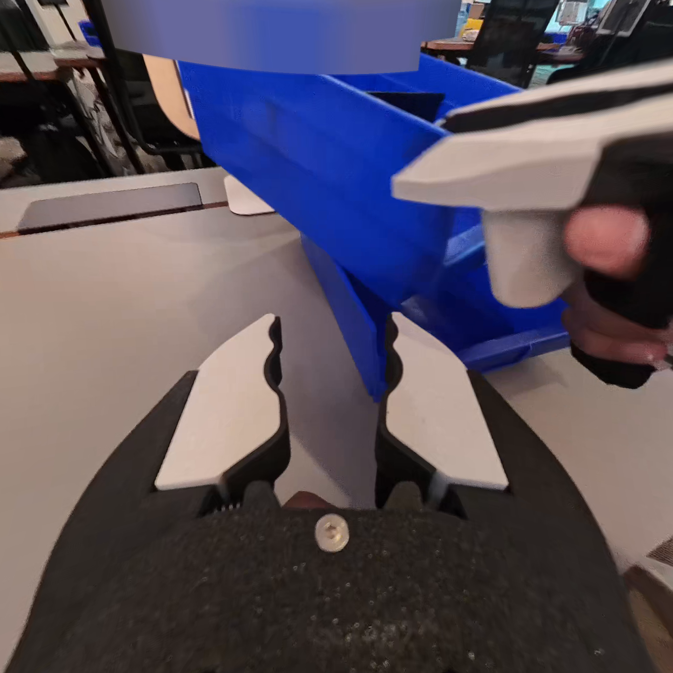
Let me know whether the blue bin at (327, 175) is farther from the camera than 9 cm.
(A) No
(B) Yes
B
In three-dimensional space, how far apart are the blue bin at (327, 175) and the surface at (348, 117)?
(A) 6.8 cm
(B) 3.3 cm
B
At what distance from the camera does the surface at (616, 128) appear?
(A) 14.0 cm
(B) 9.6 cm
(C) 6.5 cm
C
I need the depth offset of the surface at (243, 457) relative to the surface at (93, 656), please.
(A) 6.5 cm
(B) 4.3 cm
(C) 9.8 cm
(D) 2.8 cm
D
